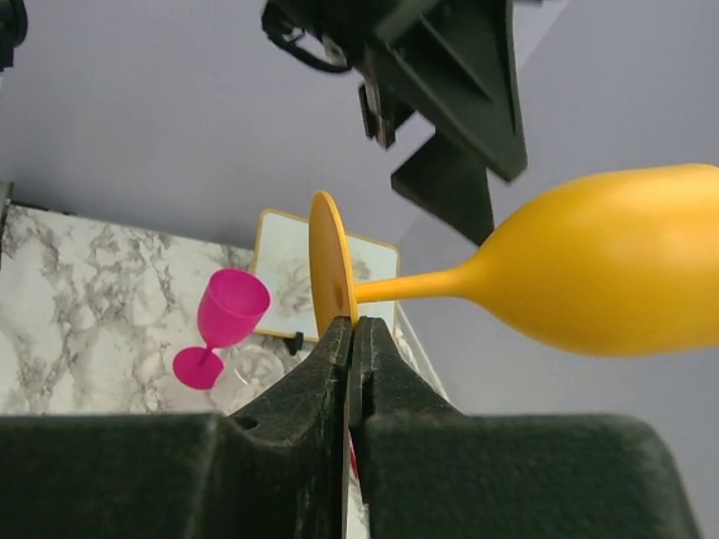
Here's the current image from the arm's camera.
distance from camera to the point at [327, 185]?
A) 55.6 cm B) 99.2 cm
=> B
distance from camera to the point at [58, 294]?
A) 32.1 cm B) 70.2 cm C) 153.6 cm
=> B
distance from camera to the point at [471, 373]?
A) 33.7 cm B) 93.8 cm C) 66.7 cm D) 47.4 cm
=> B
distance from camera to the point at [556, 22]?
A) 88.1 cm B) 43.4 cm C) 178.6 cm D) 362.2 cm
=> A
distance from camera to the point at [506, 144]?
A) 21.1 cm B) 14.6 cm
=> A
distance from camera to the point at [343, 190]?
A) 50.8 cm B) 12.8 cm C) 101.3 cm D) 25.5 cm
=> C
